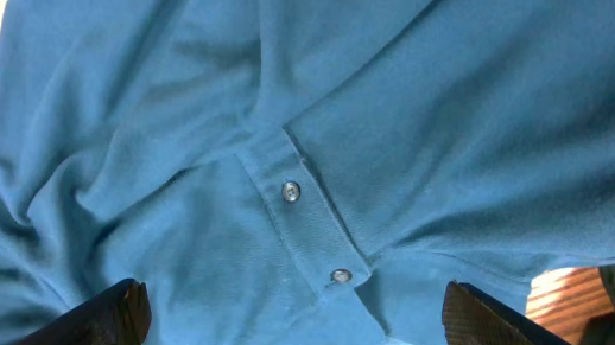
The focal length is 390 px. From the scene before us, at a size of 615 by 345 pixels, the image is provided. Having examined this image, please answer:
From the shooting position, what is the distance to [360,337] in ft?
0.809

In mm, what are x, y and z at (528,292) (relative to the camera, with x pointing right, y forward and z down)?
(135, 241, 73)

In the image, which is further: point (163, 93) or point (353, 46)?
point (163, 93)

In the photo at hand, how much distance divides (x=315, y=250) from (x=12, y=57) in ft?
0.750

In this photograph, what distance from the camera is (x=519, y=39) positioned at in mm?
204

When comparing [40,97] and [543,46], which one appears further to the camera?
[40,97]

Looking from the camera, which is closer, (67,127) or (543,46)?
(543,46)

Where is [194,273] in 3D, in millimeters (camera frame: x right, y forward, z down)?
(-72, 245, 64)

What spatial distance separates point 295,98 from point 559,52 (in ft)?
0.469

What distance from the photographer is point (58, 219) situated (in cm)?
24.3

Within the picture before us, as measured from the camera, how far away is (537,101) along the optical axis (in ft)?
0.682

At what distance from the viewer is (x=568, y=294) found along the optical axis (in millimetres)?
259

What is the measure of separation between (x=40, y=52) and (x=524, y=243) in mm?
308

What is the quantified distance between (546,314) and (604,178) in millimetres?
111

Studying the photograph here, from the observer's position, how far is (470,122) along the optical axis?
0.694 ft

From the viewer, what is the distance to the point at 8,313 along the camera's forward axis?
27.3cm

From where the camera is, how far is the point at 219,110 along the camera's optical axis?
22.4 cm

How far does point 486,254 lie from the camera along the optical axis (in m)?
0.231

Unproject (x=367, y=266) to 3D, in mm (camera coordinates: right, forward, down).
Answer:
(35, 228, 55)

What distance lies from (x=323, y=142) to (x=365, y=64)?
0.163 ft

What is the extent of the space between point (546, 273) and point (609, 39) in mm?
147
